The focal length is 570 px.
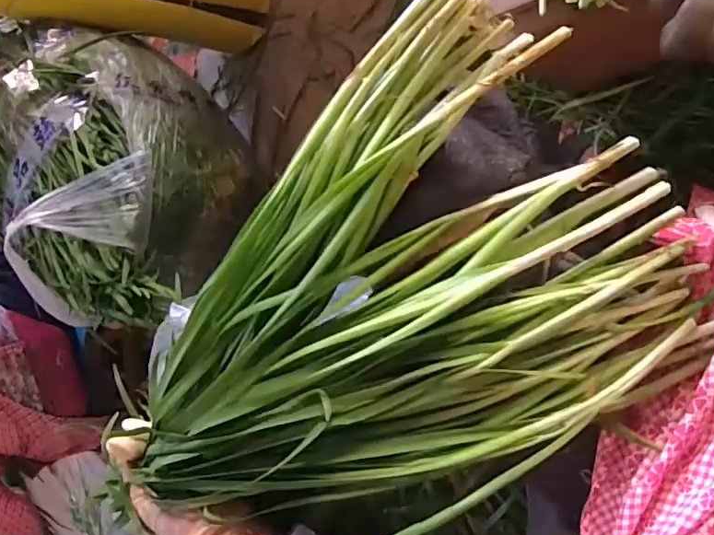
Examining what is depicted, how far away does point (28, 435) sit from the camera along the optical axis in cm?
97.2

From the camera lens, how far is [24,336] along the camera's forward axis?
0.98 metres

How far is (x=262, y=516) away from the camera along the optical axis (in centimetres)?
35.8

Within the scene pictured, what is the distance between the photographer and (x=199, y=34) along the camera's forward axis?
935 millimetres

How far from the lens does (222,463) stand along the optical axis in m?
0.34

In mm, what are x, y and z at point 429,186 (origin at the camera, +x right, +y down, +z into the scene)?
(41, -46, 319)

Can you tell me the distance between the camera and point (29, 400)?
3.187 ft

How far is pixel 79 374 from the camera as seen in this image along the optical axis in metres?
1.05

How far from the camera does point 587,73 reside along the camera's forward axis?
62.0cm

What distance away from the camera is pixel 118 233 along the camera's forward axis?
608 millimetres
